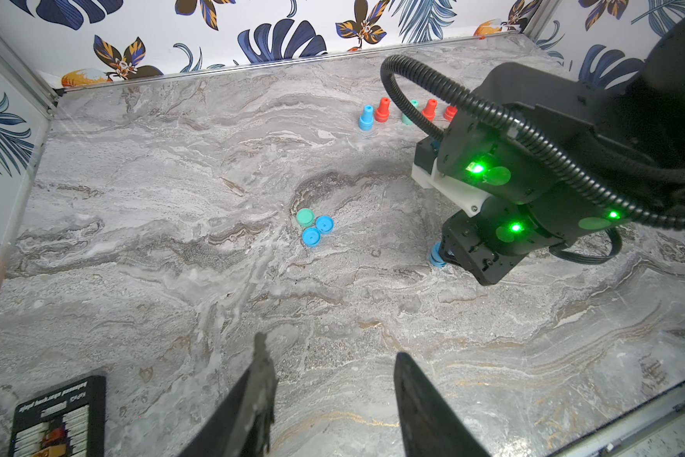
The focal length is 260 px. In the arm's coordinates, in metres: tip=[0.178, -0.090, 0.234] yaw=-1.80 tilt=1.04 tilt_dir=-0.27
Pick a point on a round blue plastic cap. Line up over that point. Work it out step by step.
Round blue plastic cap: at (312, 237)
Going straight down, the gripper lands at: (319, 388)
Gap right in the picture ≈ -0.015 m
Gap up in the picture ≈ 0.172 m
Picture right, in the arm's axes = (cos(yaw), sin(yaw)) = (cos(-1.80), sin(-1.80)) = (-0.227, -0.974)
Picture up, in the arm's axes = (-sin(yaw), cos(yaw)) = (0.974, -0.227)
Move = gap right * picture right + gap up * picture up = -0.015 * (-0.227, -0.974) + 0.172 * (0.974, -0.227) = (0.171, -0.024) m
Target = tip + move = (0.178, -0.090) + (0.171, -0.024) = (0.349, -0.114) m
Distance to move = sqrt(0.171^2 + (-0.024)^2) = 0.173 m
Lined up before moving (within 0.02 m)? 0.173 >= 0.02, so no
